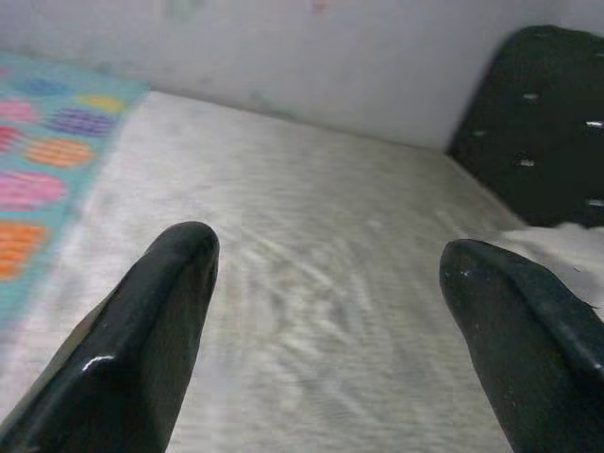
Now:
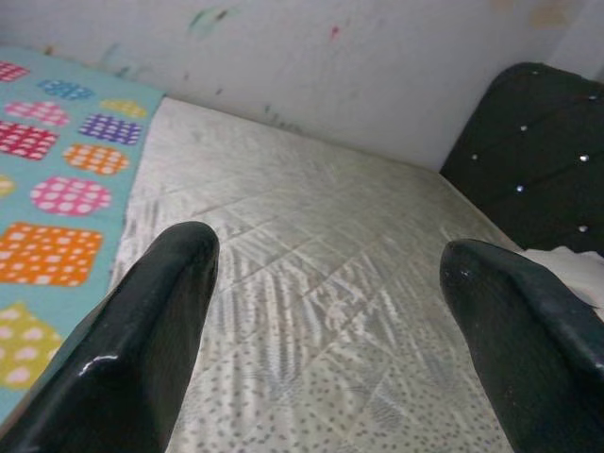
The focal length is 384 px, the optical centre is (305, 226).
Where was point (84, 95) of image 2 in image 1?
[57, 91]
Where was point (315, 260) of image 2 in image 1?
[282, 247]
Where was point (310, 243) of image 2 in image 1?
[278, 229]
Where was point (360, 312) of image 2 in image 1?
[323, 300]
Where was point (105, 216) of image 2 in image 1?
[54, 209]
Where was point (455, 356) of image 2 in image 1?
[428, 345]
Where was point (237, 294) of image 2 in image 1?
hidden
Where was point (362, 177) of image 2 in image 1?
[354, 161]
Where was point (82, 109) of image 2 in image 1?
[53, 105]
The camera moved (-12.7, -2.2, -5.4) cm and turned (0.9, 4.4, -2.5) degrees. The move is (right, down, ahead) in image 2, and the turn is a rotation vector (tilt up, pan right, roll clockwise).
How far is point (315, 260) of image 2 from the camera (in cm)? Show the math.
In image 1: (282, 247)
Lens distortion: small
Corrected for the turn = (282, 247) rotated by (-0.9, -4.4, 2.5) degrees = (251, 252)
Shift in x = 251 − 315 = -64 px
Pixels from centre = 251 − 305 = -54 px
Depth = (focal length × move right − pixels from centre × move ahead) / shift = (384 × (-12.7) − (-54) × (-5.4)) / (-64) = (-4876.8 − 291.6) / (-64) = -5168.4 / (-64) = 80.8 cm
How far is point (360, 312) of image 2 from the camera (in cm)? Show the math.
In image 1: (323, 300)
Lens distortion: small
Corrected for the turn = (323, 300) rotated by (-0.9, -4.4, 2.5) degrees = (290, 306)
Shift in x = 290 − 360 = -70 px
Pixels from centre = 290 − 305 = -15 px
Depth = (focal length × move right − pixels from centre × move ahead) / shift = (384 × (-12.7) − (-15) × (-5.4)) / (-70) = (-4876.8 − 81) / (-70) = -4957.8 / (-70) = 70.8 cm
